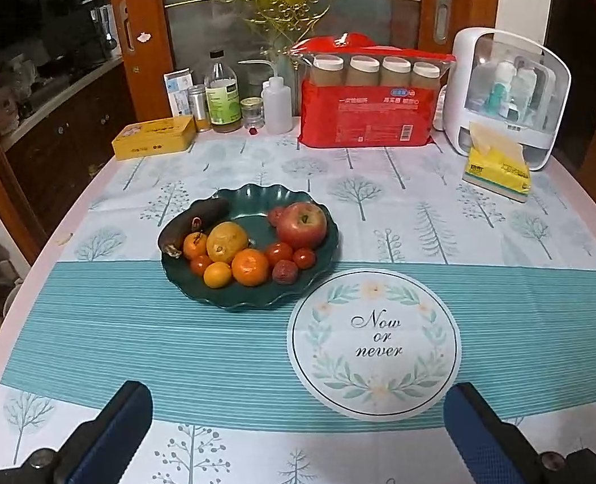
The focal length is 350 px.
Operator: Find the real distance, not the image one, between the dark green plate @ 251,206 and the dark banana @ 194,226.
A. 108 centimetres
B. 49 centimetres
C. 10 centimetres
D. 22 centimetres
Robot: C
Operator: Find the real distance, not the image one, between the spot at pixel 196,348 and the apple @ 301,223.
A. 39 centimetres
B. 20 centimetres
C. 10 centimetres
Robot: B
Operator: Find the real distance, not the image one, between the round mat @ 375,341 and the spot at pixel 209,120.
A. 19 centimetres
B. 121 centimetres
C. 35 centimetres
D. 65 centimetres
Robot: D
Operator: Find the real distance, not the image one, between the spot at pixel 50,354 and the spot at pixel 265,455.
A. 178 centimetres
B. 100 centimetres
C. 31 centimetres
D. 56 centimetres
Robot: C
